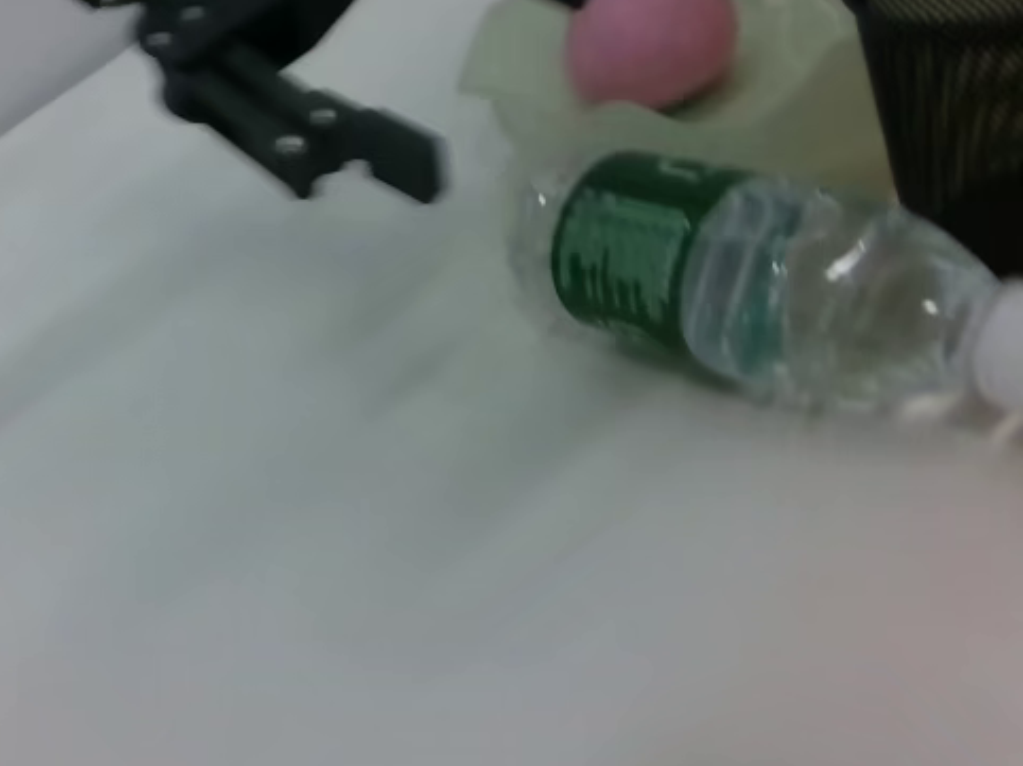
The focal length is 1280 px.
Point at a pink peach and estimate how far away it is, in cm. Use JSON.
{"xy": [652, 24], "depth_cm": 47.1}
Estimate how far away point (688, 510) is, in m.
0.360
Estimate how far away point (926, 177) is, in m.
0.337
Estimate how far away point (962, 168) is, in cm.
32.8
